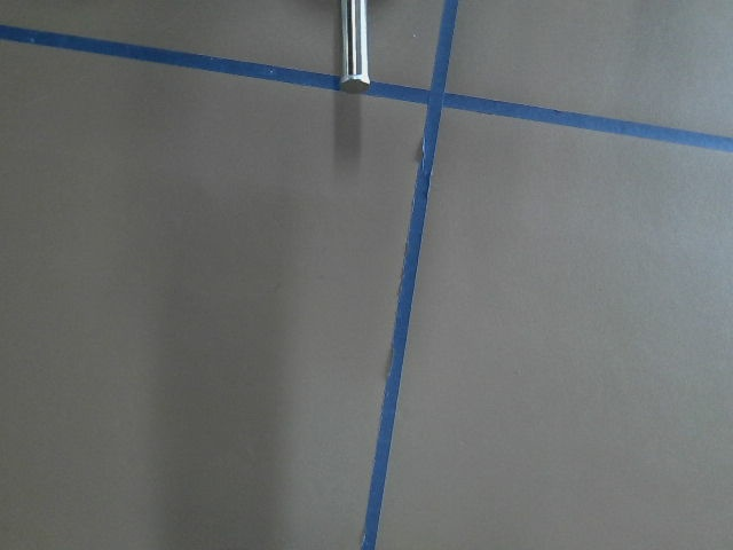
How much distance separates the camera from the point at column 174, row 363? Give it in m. 0.378
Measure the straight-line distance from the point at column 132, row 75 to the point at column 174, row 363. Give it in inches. 8.1
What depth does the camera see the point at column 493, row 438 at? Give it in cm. 38.7
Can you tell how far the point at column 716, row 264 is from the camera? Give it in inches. 15.3
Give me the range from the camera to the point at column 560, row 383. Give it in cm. 38.8
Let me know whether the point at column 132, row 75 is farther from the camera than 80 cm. No.
